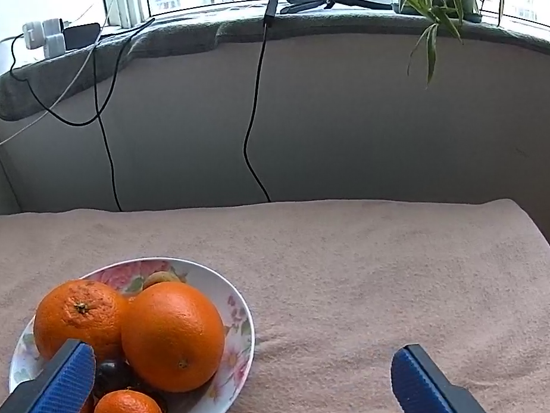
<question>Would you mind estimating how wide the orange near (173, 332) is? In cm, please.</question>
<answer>6.4 centimeters wide.</answer>
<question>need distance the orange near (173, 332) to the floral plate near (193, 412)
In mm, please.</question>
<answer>It comes to 52 millimeters.</answer>
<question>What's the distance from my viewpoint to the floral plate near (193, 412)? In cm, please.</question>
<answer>About 19.7 centimeters.</answer>
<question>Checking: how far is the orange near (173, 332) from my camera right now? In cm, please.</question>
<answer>The orange near (173, 332) sits about 19.2 centimeters away.</answer>
